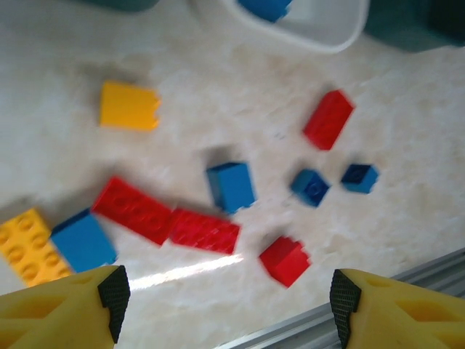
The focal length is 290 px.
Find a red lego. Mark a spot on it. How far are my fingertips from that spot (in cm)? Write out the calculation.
Where the fingertips would meet: pixel (230, 281), depth ≈ 9.4 cm
Red lego: pixel (327, 123), depth ≈ 31.5 cm
Forward = object depth - fingertip depth = 31.5 - 9.4 = 22.1 cm
Right of the fingertips ≈ 10.9 cm
Down from the fingertips ≈ -9.3 cm
Straight-line distance = sqrt(forward^2 + right^2 + down^2) = sqrt(22.1^2 + 10.9^2 + (-9.3)^2) = 26.3 cm
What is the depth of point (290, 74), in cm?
31.4
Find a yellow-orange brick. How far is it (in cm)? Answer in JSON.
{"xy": [31, 254], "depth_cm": 20.2}
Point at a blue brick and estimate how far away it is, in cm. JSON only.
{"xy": [78, 238], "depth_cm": 20.4}
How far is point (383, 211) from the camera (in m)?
0.402
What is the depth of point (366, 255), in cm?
39.3
